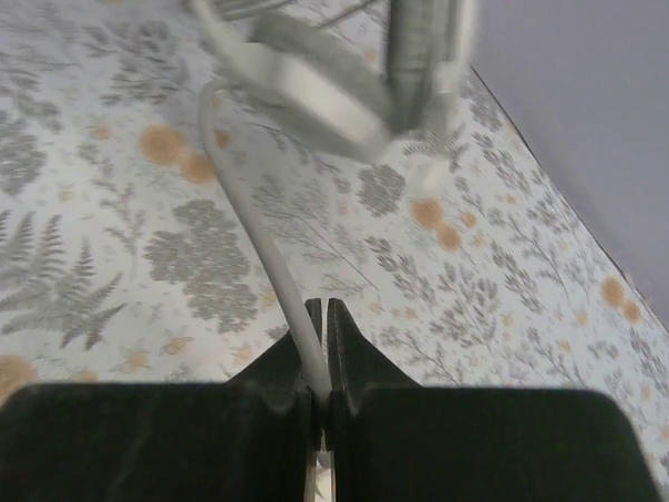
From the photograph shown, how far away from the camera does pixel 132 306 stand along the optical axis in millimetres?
382

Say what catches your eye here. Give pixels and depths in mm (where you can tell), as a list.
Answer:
- blurred headphones (340,71): 244 mm
- grey cord (269,248)

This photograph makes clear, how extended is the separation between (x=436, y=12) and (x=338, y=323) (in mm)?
196

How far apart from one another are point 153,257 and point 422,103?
272 millimetres

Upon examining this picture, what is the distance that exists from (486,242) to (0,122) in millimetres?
505

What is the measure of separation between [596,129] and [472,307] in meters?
0.257

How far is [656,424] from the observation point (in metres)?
0.564

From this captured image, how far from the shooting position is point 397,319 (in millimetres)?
465

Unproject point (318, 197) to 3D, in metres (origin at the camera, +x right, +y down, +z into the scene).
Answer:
(-0.017, -0.056, 0.457)

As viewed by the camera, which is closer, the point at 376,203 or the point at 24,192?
the point at 24,192

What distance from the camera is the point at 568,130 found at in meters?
0.536

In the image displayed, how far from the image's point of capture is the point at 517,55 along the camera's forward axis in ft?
1.725

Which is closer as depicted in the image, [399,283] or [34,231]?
[34,231]

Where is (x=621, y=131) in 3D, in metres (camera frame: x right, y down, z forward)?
(0.325, -0.135, 0.490)

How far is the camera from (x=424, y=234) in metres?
0.493

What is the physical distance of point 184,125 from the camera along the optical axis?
422 millimetres

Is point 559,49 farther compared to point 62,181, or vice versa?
point 559,49

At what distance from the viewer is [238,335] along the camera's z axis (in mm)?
408
